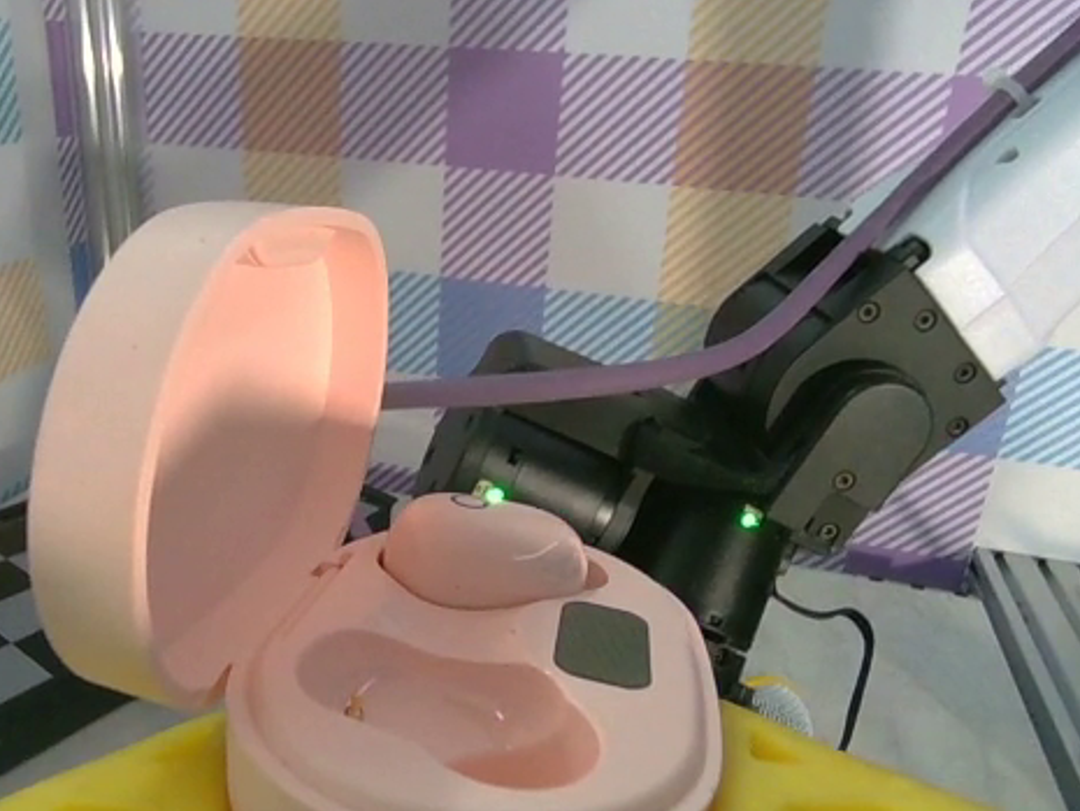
To centre the lid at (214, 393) in the frame, would a left or right pan of the camera help?
A. right
B. left

B

If I tell a helper to swap the lid with the pink earbud at (463, 554), in which direction would they carry the pink earbud at (463, 554) across the image, left or right?
A. left
B. right

A

